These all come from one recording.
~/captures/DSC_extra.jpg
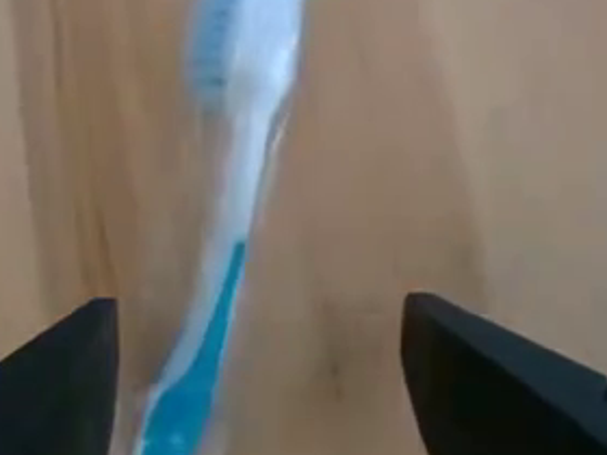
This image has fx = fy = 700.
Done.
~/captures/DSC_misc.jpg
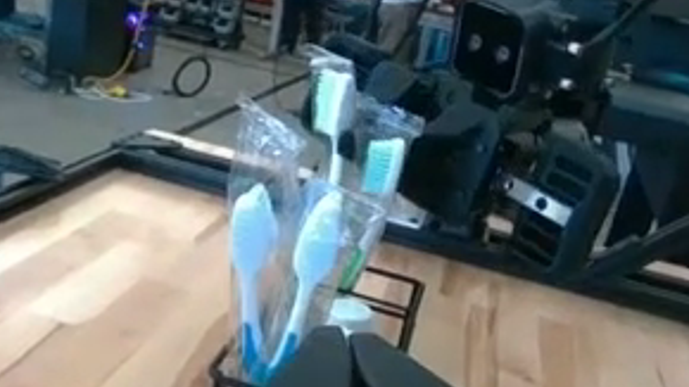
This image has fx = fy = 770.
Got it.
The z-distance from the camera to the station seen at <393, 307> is fifty-nine centimetres.
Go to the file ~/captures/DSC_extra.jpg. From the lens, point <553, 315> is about twelve centimetres away.
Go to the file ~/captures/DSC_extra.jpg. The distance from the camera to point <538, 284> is twelve centimetres.
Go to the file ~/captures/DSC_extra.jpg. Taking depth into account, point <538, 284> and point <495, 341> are three centimetres apart.
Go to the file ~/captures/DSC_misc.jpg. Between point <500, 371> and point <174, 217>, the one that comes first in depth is point <500, 371>.
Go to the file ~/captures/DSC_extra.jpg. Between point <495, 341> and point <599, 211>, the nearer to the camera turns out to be point <495, 341>.
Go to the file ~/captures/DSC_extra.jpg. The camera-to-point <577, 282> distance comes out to twelve centimetres.
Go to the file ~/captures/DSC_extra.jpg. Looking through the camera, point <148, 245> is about thirteen centimetres away.
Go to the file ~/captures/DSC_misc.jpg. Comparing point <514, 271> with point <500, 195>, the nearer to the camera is point <500, 195>.
